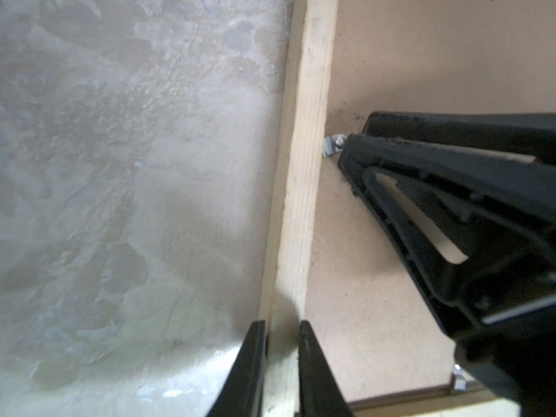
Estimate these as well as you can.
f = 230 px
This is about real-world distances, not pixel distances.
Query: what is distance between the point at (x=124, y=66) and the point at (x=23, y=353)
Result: about 11.1 cm
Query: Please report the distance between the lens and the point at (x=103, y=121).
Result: about 9.4 cm
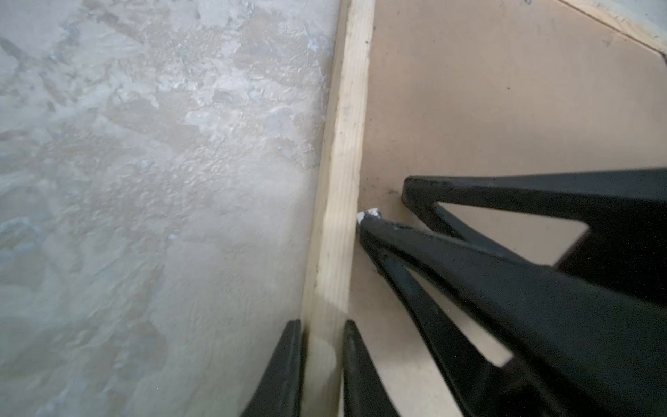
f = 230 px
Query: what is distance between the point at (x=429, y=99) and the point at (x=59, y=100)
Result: about 18.0 cm
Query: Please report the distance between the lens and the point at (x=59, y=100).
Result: about 9.5 cm
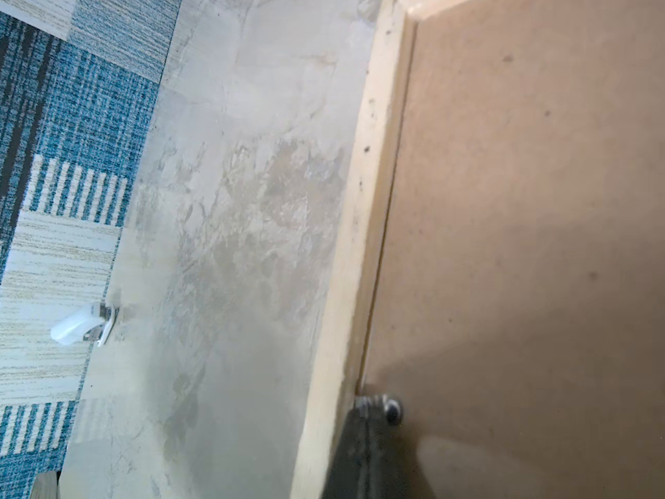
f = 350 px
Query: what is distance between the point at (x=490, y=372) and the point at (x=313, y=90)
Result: about 14.8 cm
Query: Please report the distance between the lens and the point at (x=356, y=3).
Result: about 15.9 cm
